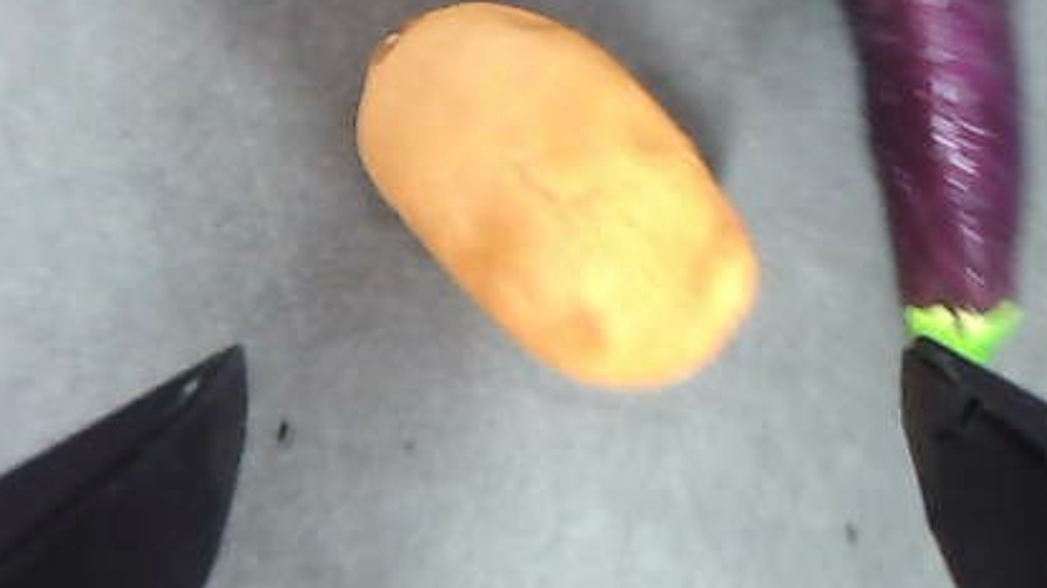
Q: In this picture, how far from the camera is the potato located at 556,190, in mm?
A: 218 millimeters
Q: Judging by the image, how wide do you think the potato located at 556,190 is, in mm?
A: 55 millimeters
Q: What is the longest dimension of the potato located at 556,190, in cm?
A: 9.6 centimeters
